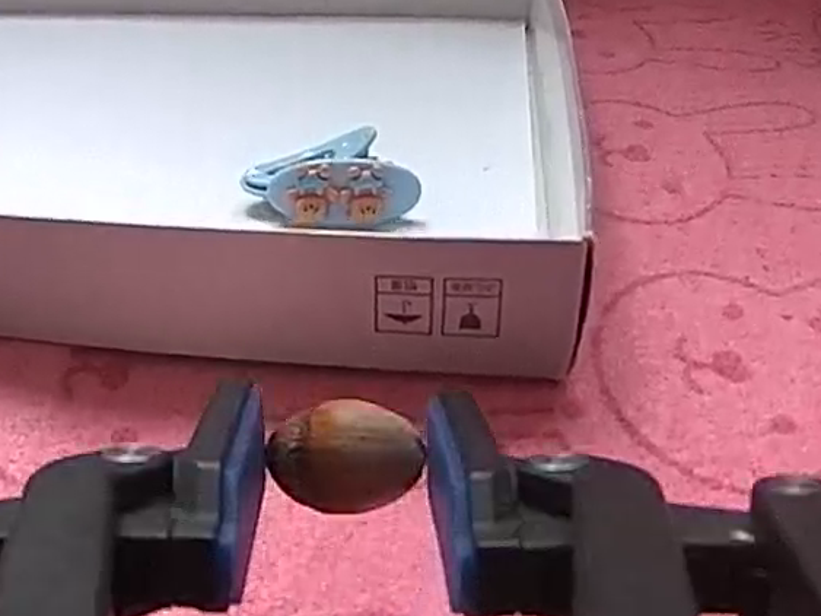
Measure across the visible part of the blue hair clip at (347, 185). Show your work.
Real size ≈ 3.5 cm
Endpoints: (275, 211), (400, 166)
Size in pixels = √((400 - 275)² + (211 - 166)²) = 133 px
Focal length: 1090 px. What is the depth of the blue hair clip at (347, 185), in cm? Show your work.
Distance from the camera = focal length · real size / size in pixels = 1090 · 3.5 / 133 = 28.7 cm
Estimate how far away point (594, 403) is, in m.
0.22
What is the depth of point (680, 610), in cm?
6.9
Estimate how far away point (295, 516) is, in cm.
19.7
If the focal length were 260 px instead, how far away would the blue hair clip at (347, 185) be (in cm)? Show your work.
Distance from the camera = focal length · real size / size in pixels = 260 · 3.5 / 133 = 6.8 cm
